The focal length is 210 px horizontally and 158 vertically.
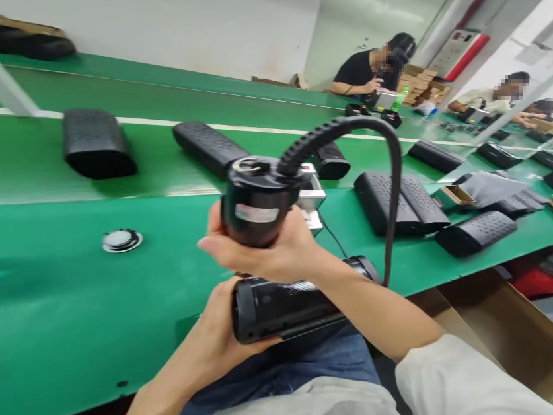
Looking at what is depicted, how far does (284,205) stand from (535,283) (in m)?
1.906

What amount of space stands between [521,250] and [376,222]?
558 millimetres

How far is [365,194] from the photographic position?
0.541 meters

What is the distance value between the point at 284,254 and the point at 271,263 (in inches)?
0.58

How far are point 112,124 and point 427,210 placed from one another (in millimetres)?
825

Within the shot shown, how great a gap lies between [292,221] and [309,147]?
9.6cm

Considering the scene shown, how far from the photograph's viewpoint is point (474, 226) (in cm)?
46.6

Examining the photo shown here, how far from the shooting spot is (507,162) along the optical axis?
101.9 cm

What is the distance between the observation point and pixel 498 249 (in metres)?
0.537

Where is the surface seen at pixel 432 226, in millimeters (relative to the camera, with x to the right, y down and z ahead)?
(418, 72, 496)

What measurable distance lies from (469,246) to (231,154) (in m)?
0.677

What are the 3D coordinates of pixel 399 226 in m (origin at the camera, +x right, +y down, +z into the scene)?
(0.303, 0.063, 0.471)

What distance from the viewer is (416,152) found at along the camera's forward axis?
2.819ft

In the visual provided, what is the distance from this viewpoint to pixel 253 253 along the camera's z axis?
0.154 meters

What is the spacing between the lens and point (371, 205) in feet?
1.702

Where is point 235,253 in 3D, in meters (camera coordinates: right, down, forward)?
(-0.026, 0.041, 0.152)

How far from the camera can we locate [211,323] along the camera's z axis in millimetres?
301

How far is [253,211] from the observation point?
0.112m
